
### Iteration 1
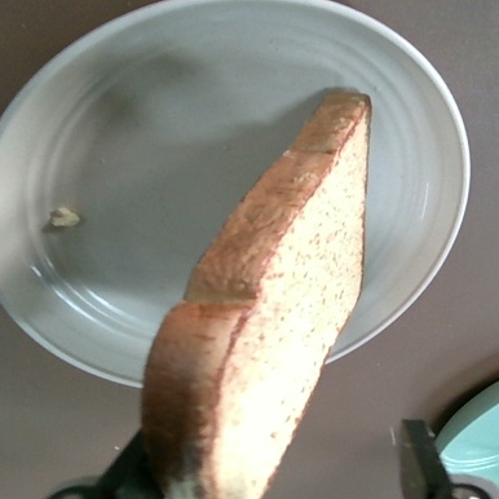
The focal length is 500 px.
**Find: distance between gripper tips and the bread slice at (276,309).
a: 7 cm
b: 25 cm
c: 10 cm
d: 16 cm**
a

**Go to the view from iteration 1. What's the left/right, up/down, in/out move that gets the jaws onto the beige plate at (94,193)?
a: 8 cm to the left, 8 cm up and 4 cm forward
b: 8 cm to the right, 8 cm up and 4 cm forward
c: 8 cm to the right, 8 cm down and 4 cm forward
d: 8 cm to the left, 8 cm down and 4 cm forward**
a


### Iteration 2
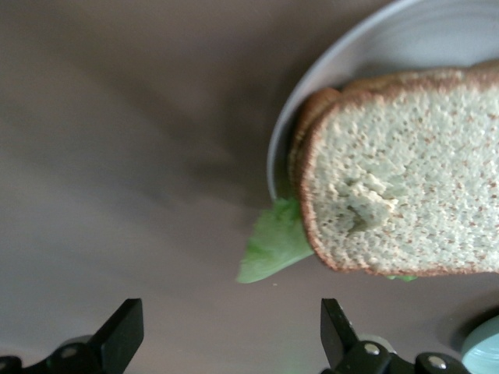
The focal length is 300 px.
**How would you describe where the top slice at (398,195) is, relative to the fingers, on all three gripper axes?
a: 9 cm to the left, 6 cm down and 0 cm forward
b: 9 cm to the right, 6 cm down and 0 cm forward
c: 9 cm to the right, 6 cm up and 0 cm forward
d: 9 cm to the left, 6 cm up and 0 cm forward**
c

